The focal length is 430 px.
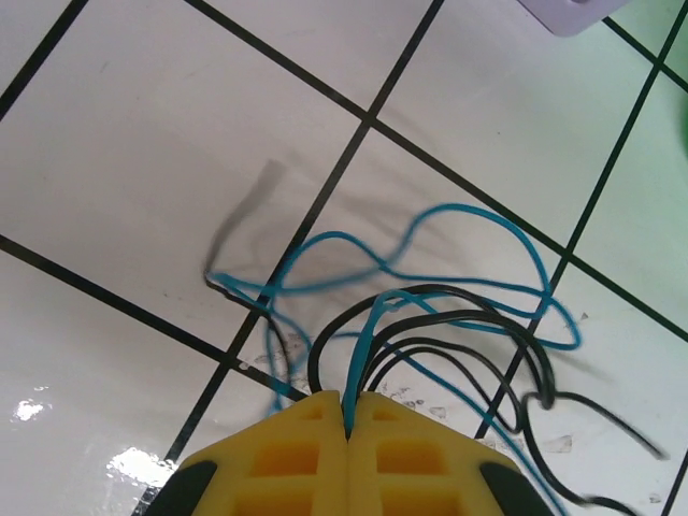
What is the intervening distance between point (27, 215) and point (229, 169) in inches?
2.51

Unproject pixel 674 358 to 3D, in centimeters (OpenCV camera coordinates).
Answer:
(14.9, 4.4, 18.9)

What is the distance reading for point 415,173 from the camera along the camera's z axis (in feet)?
0.530

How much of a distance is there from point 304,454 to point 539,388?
0.442 feet

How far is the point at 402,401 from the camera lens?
159mm

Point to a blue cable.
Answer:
(366, 333)

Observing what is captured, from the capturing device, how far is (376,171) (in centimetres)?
15.8

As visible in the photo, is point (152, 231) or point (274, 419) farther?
point (152, 231)

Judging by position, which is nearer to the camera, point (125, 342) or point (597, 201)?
point (125, 342)

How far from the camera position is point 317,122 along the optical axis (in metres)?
0.153

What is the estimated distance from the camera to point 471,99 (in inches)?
6.61

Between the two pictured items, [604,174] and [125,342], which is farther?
[604,174]

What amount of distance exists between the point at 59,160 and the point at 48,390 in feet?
0.238

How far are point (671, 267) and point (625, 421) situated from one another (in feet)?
0.236

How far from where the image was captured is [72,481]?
13.3 cm

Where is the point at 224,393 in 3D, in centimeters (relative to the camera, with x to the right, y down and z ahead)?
(-4.0, 4.5, 14.4)

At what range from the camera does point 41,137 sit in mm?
133

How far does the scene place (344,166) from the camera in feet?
0.510
